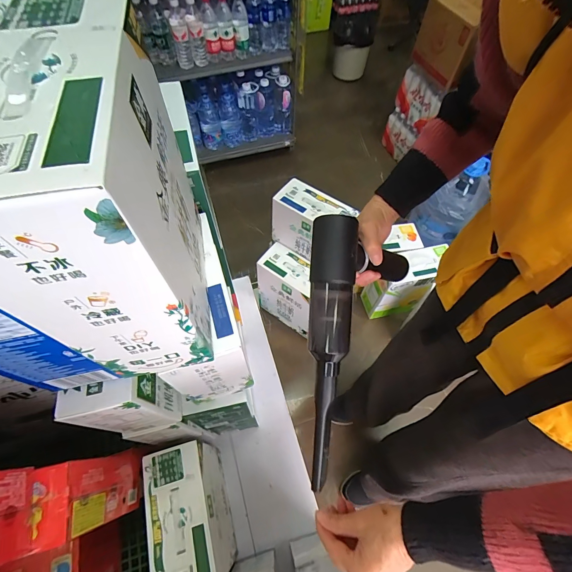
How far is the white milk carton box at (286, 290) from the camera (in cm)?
119.8
